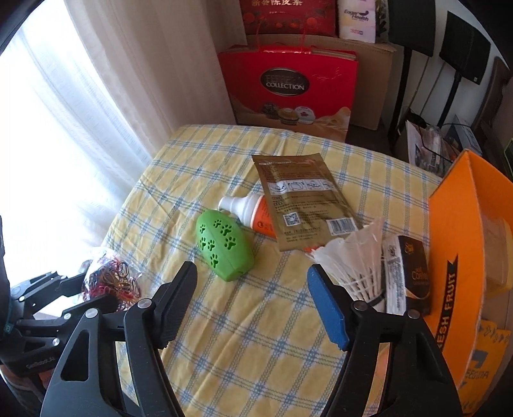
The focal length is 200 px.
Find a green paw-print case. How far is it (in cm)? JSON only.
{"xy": [224, 244], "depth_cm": 16.6}
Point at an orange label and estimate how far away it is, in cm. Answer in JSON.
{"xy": [264, 219], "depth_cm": 16.7}
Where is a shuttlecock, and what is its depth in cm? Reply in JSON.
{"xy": [356, 257], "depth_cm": 12.0}
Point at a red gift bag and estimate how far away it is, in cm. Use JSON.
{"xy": [289, 87], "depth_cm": 37.9}
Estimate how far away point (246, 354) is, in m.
0.139
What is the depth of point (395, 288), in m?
0.113
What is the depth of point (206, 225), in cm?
18.0
